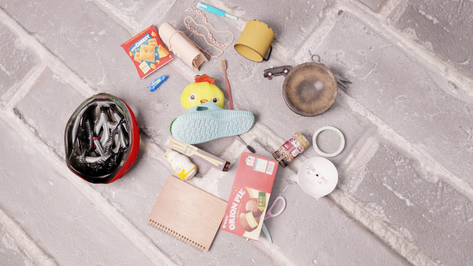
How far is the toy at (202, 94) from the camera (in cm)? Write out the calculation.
Edges: (180, 97), (224, 97)
Actual span across the line of sight ~ 13.6 cm
Span in the image = 224 - 180 = 44 px
Focal length ~ 340 px
Distance from the camera = focal length * actual span / span in the image = 340 * 13.6 / 44 = 105.1 cm
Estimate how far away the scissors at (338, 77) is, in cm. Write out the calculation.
Edges: (308, 50), (349, 83)
Actual span across the line of sight ~ 16.6 cm
Span in the image = sqrt((349 - 308)**2 + (83 - 50)**2) = 53 px
Distance from the camera = focal length * actual span / span in the image = 340 * 16.6 / 53 = 106.5 cm
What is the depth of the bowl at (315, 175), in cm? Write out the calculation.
Edges: (317, 156), (317, 199)
Actual span across the line of sight ~ 12.7 cm
Span in the image = 199 - 156 = 43 px
Distance from the camera = focal length * actual span / span in the image = 340 * 12.7 / 43 = 100.4 cm
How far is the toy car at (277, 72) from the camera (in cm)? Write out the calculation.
Edges: (263, 74), (292, 68)
Actual span across the line of sight ~ 9.3 cm
Span in the image = sqrt((292 - 263)**2 + (74 - 68)**2) = 30 px
Distance from the camera = focal length * actual span / span in the image = 340 * 9.3 / 30 = 105.4 cm
